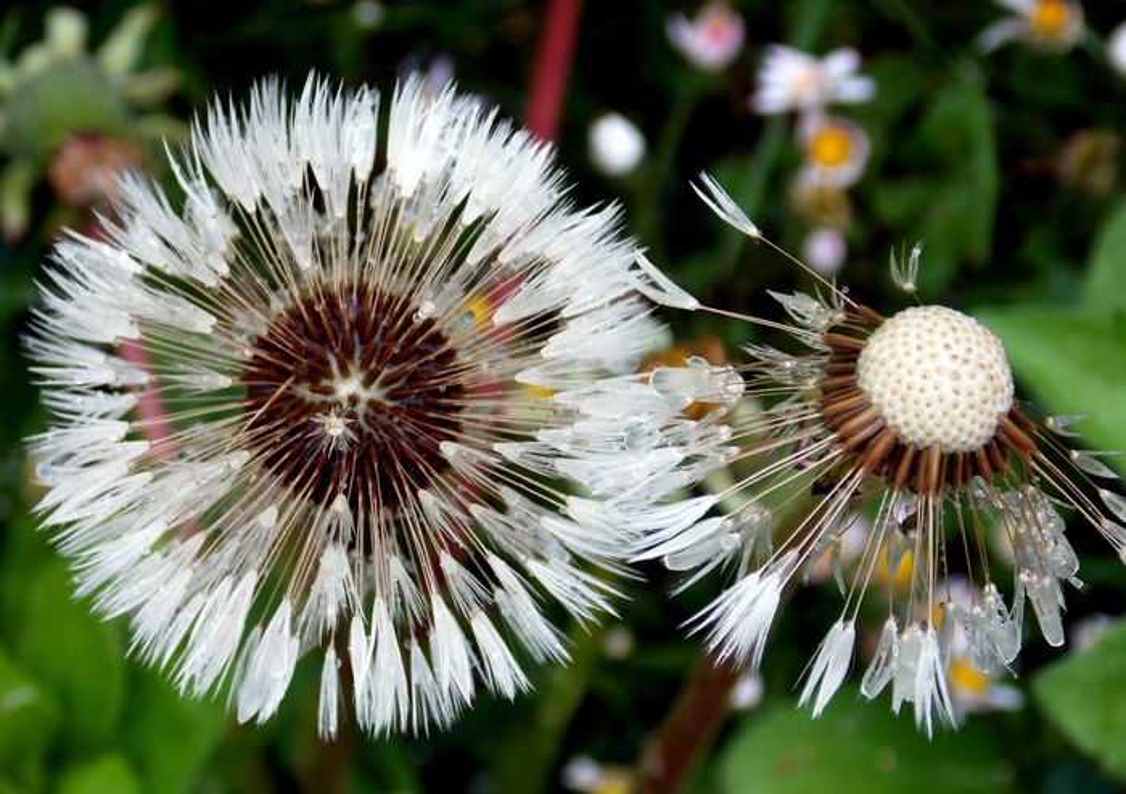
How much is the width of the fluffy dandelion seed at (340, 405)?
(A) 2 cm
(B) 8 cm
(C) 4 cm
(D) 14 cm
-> C
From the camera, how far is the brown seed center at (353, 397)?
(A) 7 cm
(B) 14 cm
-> B
